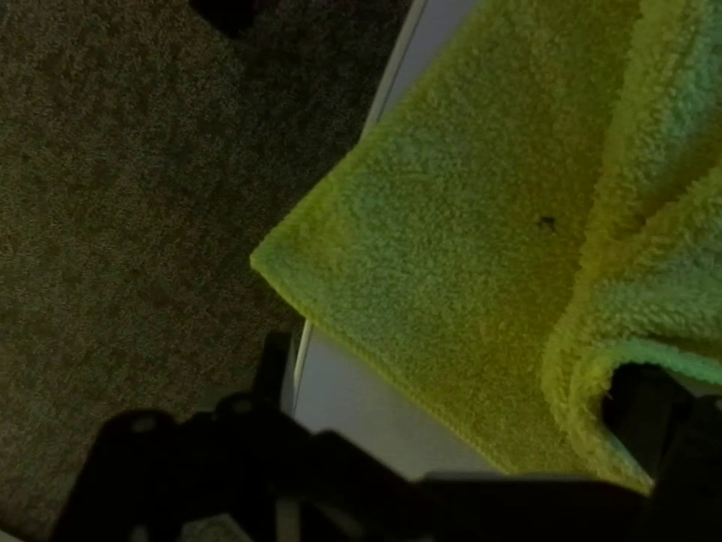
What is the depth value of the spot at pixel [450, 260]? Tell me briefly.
Looks like 178 mm.

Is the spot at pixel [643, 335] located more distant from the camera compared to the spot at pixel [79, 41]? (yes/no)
No.

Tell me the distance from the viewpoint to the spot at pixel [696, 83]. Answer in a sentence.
That's 139 mm.

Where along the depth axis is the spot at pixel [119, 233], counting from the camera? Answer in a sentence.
That's 1005 mm.

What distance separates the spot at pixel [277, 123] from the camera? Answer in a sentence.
The depth is 895 mm.

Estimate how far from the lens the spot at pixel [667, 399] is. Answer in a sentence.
The depth is 128 mm.

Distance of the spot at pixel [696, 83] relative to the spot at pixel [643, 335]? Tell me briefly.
Straight line: 64 mm.

